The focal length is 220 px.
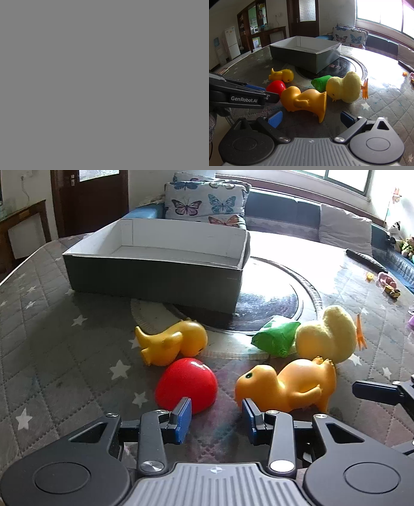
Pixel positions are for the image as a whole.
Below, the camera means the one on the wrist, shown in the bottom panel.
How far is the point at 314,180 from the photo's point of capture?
1932 mm

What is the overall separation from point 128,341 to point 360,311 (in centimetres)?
39.4

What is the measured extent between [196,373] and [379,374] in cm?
25.0

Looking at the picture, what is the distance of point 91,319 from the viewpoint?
0.283 m

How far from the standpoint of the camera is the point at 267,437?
9.6 centimetres

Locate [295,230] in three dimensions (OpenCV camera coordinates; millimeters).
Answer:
(780, -981, 1730)

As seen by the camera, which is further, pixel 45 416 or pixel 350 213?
pixel 350 213

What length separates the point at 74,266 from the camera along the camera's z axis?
0.956 ft

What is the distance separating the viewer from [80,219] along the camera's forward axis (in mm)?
1880

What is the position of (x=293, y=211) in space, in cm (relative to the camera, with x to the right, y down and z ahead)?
(75.8, -114.8, 164.9)

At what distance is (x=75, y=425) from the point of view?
173mm

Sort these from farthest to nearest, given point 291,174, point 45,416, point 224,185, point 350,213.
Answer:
point 291,174 > point 350,213 > point 224,185 > point 45,416

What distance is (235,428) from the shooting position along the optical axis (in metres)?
0.185

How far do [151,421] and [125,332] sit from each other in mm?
196

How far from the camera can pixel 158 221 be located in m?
0.408

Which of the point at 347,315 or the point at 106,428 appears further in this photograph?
the point at 347,315

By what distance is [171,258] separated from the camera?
16.20 inches

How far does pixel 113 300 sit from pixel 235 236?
0.253 meters

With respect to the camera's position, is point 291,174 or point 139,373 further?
point 291,174

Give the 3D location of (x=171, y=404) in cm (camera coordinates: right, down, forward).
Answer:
(-3.1, 5.7, 18.6)

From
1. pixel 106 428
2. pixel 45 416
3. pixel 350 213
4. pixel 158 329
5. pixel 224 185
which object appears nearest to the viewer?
pixel 106 428

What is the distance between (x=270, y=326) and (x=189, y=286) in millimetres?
117

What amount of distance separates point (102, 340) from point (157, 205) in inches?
62.29
